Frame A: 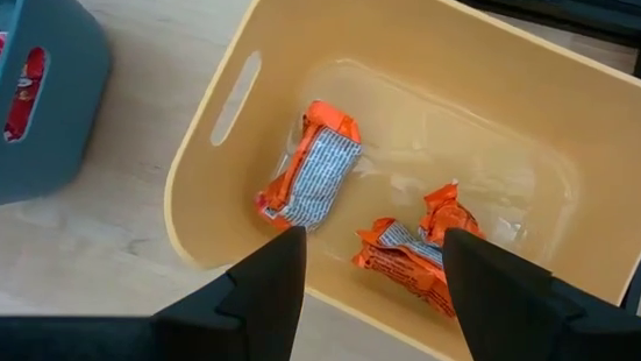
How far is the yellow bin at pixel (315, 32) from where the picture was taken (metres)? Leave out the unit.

0.196

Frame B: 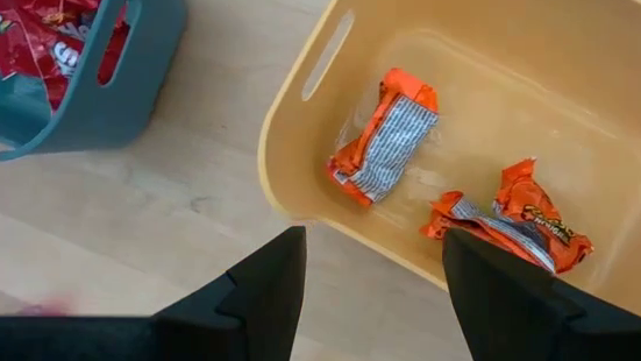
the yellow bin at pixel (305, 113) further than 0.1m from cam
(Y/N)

Y.

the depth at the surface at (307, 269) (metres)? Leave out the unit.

0.230

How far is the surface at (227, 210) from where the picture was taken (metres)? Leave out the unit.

0.239

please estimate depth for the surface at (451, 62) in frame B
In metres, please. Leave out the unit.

0.217

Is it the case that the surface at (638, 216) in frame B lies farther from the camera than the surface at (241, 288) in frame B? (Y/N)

Y.

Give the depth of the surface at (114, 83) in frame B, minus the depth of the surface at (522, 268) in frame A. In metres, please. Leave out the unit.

0.116

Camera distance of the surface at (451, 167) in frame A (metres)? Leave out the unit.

0.217

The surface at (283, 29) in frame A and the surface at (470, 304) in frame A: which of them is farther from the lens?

surface at (283, 29) in frame A

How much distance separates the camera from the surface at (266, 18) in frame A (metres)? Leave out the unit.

0.164

